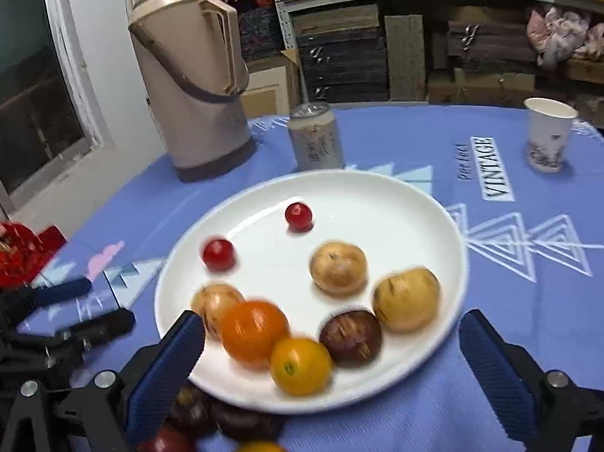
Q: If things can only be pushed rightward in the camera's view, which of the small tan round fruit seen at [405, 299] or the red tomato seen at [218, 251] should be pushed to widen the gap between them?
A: the small tan round fruit
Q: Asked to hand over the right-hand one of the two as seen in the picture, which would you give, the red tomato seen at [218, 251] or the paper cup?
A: the paper cup
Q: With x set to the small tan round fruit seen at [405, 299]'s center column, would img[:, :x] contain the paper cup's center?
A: no
